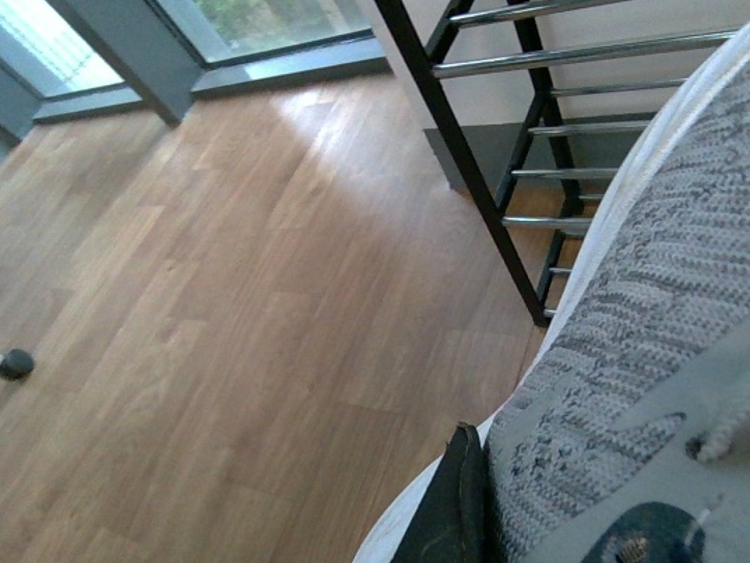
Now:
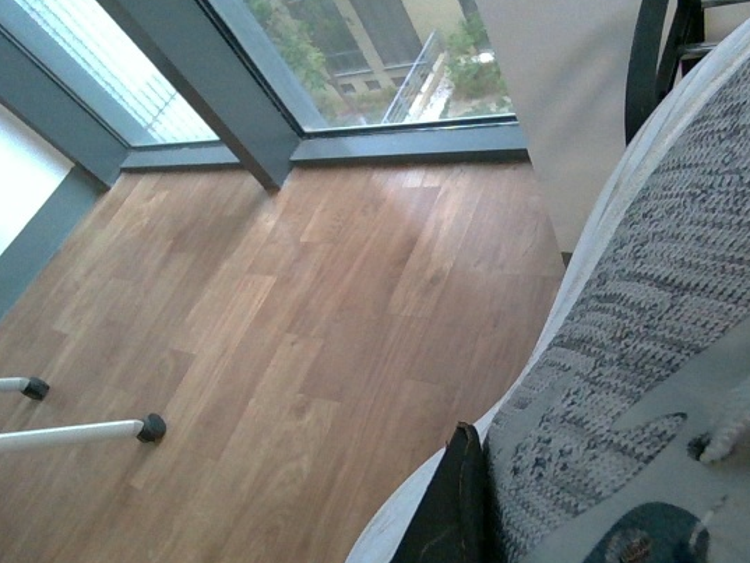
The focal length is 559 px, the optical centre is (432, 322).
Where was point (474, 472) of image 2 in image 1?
on the gripper
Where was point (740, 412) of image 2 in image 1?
on the gripper
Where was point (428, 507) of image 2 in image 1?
on the gripper
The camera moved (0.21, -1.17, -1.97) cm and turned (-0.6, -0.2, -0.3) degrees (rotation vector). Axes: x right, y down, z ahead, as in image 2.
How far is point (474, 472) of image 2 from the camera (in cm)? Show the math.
Match in image 1: it moves with the camera, so can't triangulate
Estimated depth ≈ 8.3 cm
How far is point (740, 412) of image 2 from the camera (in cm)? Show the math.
Match in image 1: it moves with the camera, so can't triangulate
Estimated depth ≈ 6.3 cm
